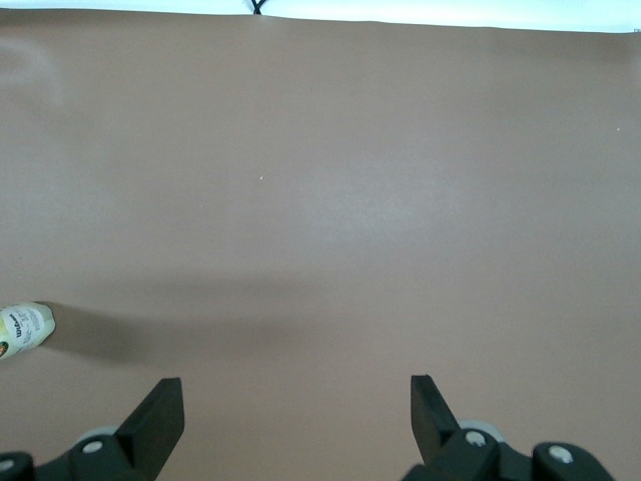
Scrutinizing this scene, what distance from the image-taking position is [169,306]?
24.81 inches

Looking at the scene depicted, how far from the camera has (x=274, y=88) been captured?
0.625m

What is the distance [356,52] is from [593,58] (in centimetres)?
39.1

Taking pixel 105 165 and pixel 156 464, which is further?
pixel 105 165

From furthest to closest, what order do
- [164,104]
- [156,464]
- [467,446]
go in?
[164,104] → [156,464] → [467,446]

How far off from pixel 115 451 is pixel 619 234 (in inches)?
30.49

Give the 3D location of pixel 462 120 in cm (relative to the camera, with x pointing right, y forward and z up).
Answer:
(22.8, 63.2, 19.9)

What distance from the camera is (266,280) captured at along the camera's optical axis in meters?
0.633

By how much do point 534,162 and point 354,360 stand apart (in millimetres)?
442

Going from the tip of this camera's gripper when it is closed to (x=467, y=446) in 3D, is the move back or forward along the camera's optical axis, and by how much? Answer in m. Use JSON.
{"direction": "back", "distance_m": 0.064}

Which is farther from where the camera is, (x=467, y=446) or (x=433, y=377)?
(x=433, y=377)

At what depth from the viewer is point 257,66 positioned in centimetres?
62.3

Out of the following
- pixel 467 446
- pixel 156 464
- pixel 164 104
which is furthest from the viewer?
pixel 164 104

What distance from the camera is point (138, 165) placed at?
24.53 inches

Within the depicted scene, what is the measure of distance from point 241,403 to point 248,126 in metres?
0.453

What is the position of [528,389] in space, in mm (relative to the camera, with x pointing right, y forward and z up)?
(346, 647, -248)

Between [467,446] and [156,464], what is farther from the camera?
[156,464]

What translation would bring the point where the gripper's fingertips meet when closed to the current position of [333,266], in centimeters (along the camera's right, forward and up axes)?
(2.7, 47.1, 2.1)

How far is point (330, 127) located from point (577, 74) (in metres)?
0.417

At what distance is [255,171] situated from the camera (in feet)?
2.062

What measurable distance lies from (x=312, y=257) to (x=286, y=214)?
3.17 inches

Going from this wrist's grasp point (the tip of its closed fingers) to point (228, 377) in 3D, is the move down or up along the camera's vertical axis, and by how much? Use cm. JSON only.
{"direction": "down", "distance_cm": 16.3}

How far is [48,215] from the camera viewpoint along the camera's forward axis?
2.038 feet

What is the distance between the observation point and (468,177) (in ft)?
2.084

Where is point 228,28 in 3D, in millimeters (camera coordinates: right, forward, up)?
(-152, 621, 344)

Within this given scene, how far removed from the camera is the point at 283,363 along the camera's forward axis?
0.637 metres

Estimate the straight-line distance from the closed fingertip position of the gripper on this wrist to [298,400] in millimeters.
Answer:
518
